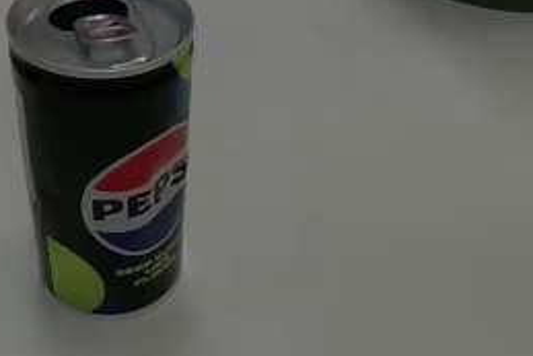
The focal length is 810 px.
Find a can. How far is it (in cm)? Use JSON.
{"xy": [101, 83], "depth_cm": 20.8}
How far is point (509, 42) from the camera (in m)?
0.40
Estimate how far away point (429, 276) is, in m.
0.29
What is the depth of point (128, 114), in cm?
21.6
